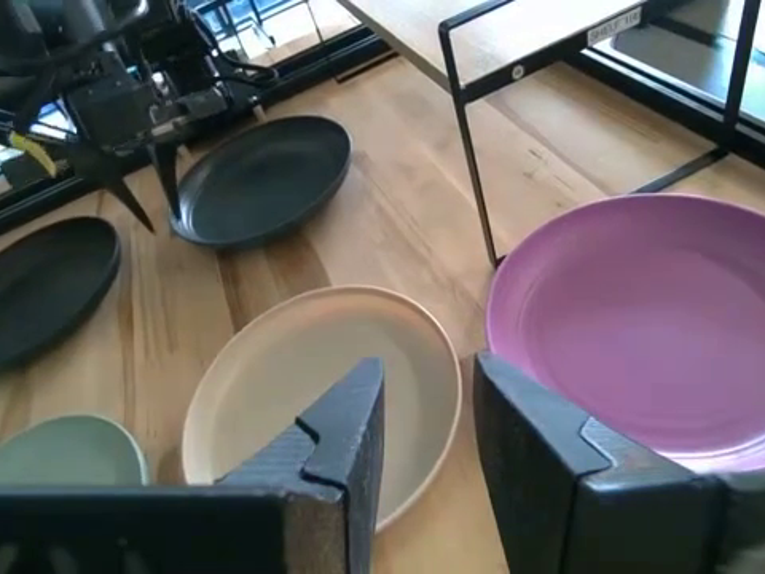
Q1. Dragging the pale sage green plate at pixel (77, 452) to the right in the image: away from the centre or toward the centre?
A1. toward the centre

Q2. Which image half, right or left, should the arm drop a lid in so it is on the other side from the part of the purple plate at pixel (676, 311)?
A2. left

